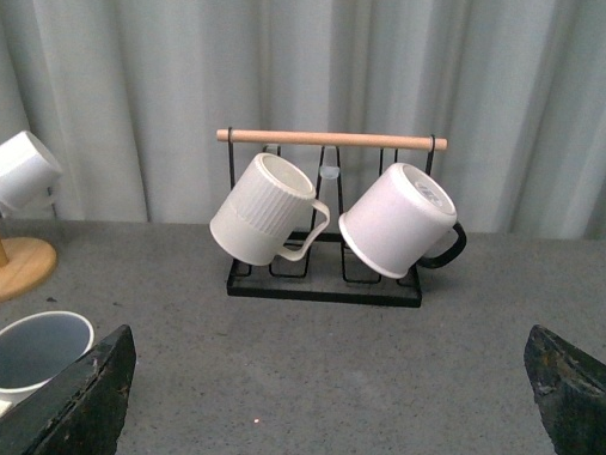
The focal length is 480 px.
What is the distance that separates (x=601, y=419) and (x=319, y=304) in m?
0.47

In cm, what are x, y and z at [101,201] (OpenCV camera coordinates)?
(-29.6, -3.8, 68.2)

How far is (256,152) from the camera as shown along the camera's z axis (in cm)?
56.8

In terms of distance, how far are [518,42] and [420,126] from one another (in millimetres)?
147

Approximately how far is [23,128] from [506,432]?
26.47 inches

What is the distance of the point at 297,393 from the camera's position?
1.433 ft

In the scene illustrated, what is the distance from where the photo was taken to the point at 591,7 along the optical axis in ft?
1.89

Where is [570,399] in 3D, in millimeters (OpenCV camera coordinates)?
(48, 31, 87)

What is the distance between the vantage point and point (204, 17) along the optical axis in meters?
0.55

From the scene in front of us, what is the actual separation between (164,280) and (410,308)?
0.29 meters

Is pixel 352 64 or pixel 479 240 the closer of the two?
pixel 352 64

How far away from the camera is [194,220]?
70.2cm

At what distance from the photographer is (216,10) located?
0.55 metres

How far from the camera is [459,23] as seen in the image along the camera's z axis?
0.59 m

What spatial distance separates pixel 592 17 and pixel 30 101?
0.72 metres

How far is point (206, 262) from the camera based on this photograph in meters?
0.61

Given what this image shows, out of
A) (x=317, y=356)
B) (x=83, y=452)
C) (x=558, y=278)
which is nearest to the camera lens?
(x=83, y=452)

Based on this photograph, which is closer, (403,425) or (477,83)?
(403,425)

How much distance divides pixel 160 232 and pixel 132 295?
0.469 feet

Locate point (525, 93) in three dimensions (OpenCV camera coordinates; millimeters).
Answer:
(276, -166, 602)

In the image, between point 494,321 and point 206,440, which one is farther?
point 494,321

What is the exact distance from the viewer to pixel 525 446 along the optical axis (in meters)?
0.40

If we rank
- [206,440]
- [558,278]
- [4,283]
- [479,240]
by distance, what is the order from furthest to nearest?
1. [479,240]
2. [558,278]
3. [4,283]
4. [206,440]
